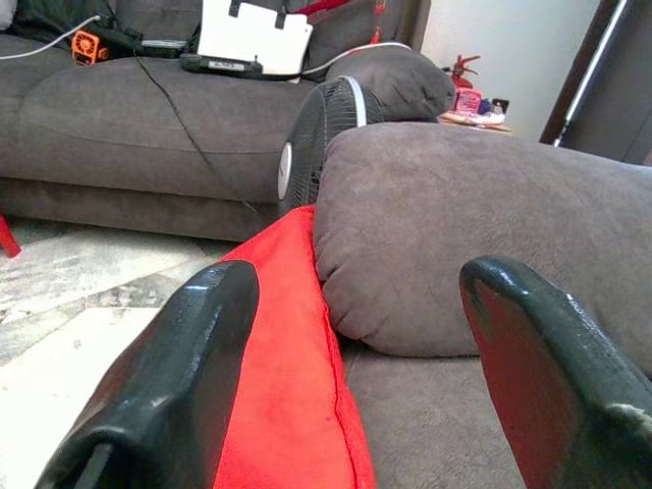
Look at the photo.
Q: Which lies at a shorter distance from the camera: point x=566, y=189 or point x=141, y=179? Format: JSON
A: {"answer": "point x=566, y=189"}
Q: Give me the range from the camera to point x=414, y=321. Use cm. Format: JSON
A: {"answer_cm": 32.7}
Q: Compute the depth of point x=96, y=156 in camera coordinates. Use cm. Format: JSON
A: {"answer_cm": 89.2}
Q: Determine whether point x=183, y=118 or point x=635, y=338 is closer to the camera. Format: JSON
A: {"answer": "point x=635, y=338"}
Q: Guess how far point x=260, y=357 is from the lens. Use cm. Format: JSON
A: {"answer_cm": 29.8}
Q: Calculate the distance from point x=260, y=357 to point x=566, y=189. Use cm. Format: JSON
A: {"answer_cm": 31.4}
